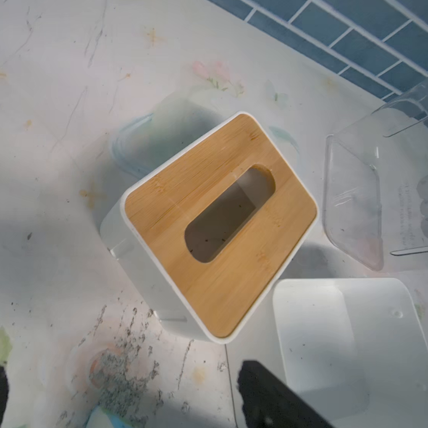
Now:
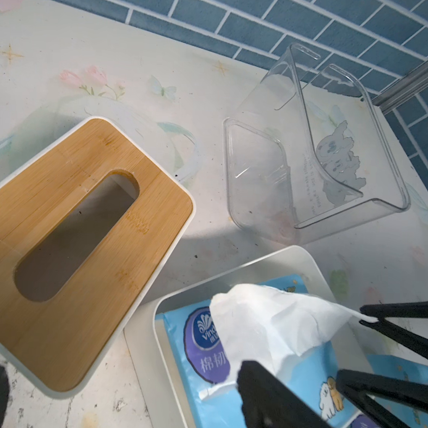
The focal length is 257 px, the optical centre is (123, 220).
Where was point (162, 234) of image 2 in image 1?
[292, 230]
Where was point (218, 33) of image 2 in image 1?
[332, 47]
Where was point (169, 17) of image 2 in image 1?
[289, 23]
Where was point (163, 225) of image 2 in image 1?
[294, 223]
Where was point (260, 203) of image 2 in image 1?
[351, 223]
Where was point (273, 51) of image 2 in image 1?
[381, 76]
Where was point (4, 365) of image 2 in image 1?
[139, 309]
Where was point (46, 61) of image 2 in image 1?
[180, 48]
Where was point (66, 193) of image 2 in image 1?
[221, 176]
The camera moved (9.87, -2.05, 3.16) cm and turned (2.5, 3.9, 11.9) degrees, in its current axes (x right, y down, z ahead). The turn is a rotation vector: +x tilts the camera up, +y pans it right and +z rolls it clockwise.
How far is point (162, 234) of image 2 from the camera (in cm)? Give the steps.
Match in image 1: (292, 230)
Lens distortion: small
Without the rotation = (292, 230) rotated by (-2.5, -3.9, -11.9) degrees = (268, 209)
Parallax in x = 268 − 162 = 106 px
Pixels from centre = 268 − 123 = 145 px
Depth = (focal length × move right − pixels from centre × move ahead) ÷ parallax = (257 × 9.87 − 145 × 3.16) ÷ 106 = (2536.59 − 458.2) ÷ 106 = 2078.39 ÷ 106 = 19.6 cm
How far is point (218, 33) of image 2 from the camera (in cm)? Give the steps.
Match in image 1: (332, 47)
Lens distortion: small, but non-square pixels can throw off triangulation
Depth by eye ≈ 43.8 cm
